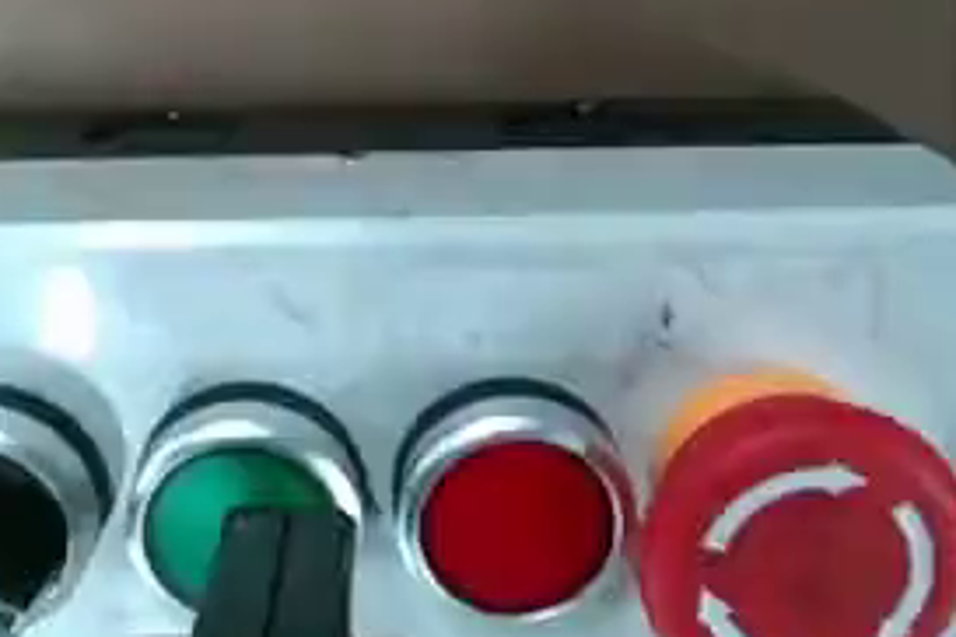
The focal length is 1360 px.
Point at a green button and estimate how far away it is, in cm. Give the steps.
Pixel: (232, 481)
Opposite edges: (151, 562), (289, 460)
Apparent span = √((289 - 151)² + (562 - 460)²) = 172 px
Physical span ≈ 2.1 cm
Distance = focal length × physical span / apparent span = 1360 × 2.1 / 172 = 16.6 cm
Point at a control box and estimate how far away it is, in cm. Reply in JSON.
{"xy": [660, 386], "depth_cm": 17.1}
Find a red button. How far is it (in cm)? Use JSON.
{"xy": [807, 533], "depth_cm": 15.4}
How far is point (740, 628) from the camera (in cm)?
15.7
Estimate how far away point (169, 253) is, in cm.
17.0
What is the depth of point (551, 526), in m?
0.165
